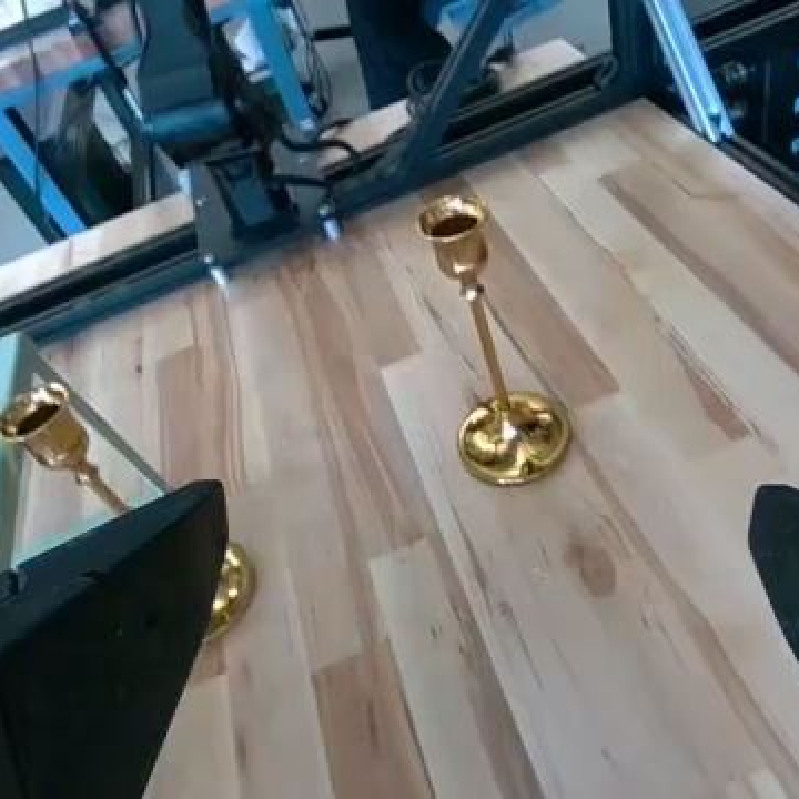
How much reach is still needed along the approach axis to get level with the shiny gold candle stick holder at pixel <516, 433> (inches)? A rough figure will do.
12 inches
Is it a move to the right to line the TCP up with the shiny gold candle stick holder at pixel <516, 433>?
yes
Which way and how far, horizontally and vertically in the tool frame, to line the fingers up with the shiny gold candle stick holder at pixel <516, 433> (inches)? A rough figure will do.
right by 2 inches, down by 4 inches
